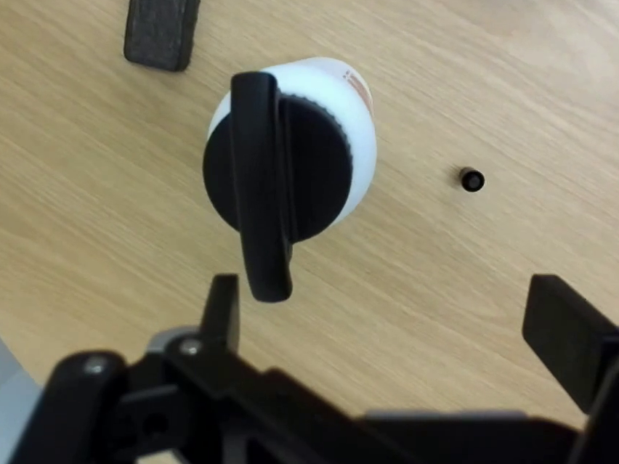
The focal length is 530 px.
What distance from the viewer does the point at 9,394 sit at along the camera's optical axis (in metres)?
0.96

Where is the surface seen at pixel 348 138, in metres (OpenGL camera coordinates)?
(0.017, 0.041, -0.237)

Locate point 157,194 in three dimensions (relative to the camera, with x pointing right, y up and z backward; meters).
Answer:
(-0.146, 0.035, -0.502)

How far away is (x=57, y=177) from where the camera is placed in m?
0.51

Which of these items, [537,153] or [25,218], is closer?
[537,153]

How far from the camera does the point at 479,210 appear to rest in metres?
0.48

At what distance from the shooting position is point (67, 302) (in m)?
0.55

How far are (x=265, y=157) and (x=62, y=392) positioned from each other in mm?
116

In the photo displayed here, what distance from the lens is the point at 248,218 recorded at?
0.20 m

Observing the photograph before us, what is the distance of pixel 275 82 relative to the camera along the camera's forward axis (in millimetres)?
192

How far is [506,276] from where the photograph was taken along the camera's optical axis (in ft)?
1.62

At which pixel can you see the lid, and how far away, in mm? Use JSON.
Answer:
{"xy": [319, 163], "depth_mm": 233}

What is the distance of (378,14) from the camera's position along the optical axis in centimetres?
43.3

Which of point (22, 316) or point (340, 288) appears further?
point (22, 316)

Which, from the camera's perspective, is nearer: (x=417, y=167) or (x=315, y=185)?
(x=315, y=185)

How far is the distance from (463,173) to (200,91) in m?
0.24

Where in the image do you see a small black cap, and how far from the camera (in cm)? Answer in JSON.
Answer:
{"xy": [473, 178], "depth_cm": 44.3}

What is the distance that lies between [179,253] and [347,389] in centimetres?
22.1

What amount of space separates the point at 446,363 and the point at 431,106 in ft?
0.82
